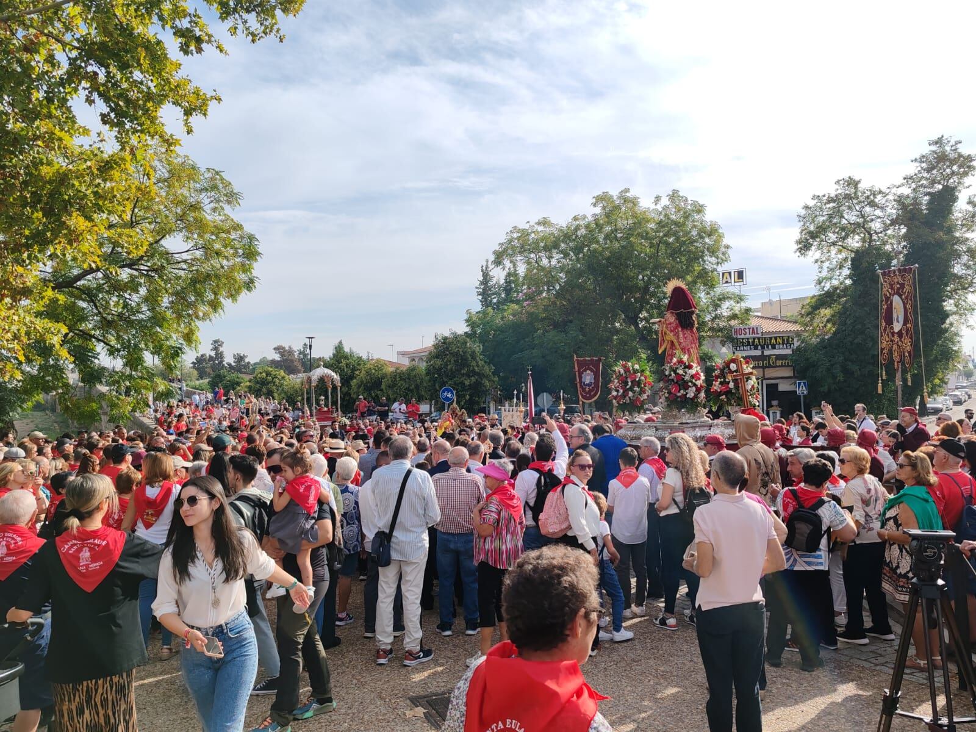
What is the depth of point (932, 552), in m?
3.770
